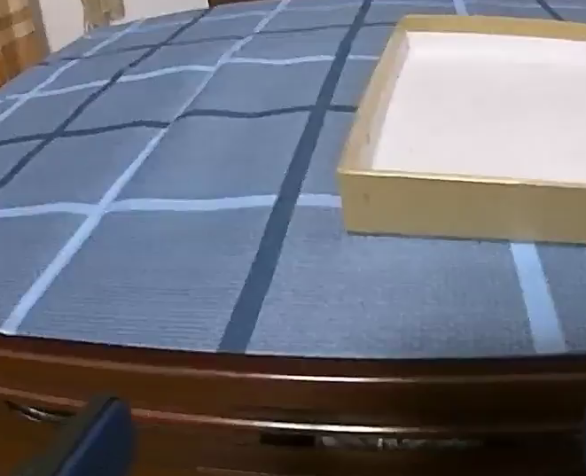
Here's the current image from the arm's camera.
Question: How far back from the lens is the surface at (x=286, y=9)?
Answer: approximately 60.4 centimeters

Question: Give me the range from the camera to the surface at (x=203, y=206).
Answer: approximately 26.6 centimeters

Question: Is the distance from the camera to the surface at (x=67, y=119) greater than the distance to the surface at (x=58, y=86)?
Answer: no

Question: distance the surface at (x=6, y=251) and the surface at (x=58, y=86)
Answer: approximately 29.2 centimeters

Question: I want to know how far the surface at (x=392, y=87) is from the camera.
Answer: approximately 34.1 centimeters

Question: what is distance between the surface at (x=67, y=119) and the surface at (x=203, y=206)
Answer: approximately 21.6 centimeters

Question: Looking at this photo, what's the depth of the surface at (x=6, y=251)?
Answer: approximately 26.2 centimeters

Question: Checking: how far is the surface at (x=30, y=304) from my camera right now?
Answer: approximately 22.4 centimeters

